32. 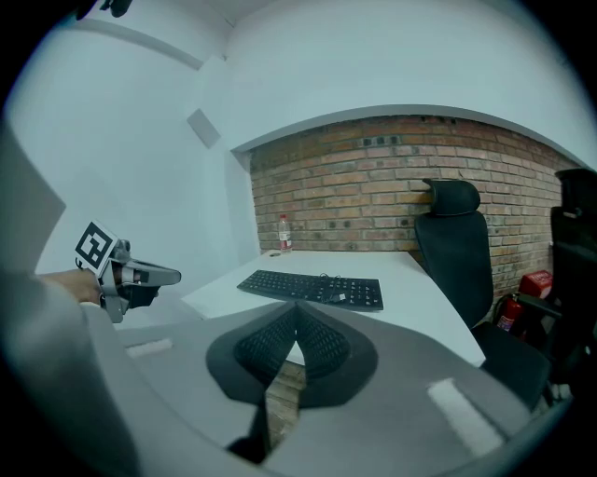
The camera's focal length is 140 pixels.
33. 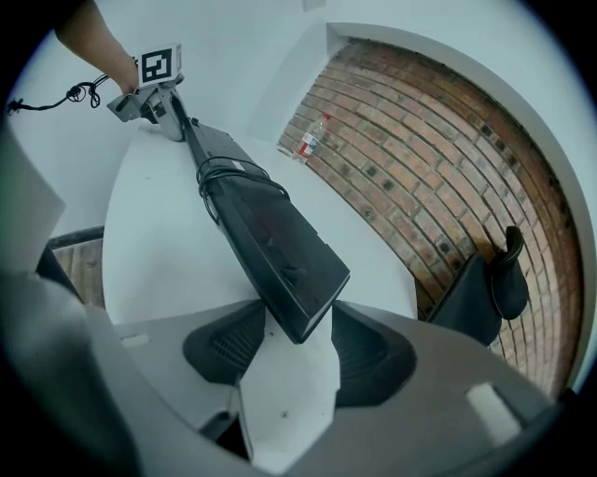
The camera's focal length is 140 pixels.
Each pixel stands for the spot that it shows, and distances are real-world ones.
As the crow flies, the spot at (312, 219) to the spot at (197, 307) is 0.23 m.
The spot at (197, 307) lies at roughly 0.08 m from the camera.
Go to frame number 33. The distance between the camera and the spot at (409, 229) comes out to 0.41 m.
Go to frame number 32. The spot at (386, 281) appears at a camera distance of 0.41 m.
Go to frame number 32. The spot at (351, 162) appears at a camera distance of 0.64 m.
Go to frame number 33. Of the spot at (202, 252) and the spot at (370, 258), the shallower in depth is the spot at (202, 252).
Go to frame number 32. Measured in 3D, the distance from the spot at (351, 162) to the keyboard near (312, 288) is 0.62 m.
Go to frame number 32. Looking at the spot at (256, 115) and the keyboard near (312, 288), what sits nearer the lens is the keyboard near (312, 288).
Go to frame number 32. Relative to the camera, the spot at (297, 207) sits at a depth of 0.80 m.
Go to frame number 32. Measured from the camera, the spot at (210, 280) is 0.73 m away.
